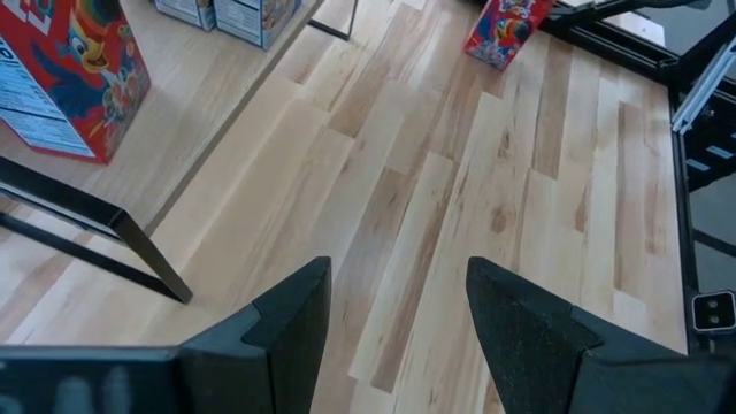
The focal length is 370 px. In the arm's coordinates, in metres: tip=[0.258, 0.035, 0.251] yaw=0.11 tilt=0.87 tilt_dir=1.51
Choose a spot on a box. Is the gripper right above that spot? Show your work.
Box: at (75, 81)
Where the gripper would land: (325, 371)
Offset right in the image: about -0.148 m
Offset up in the image: about 0.109 m
Image right, in the arm's axes = (cos(yaw), sin(yaw)) = (cos(0.11), sin(0.11)) = (0.994, 0.110)
Image up, in the arm's axes = (-sin(yaw), cos(yaw)) = (-0.110, 0.994)
Move = offset right * image right + offset up * image up = -0.148 * (0.994, 0.110) + 0.109 * (-0.110, 0.994) = (-0.159, 0.092) m
New position = tip + move = (0.258, 0.035) + (-0.159, 0.092) = (0.099, 0.127) m
Distance to move = sqrt((-0.159)^2 + 0.092^2) = 0.184 m
Lined up (within 0.02 m)? 0.184 >= 0.02, so no
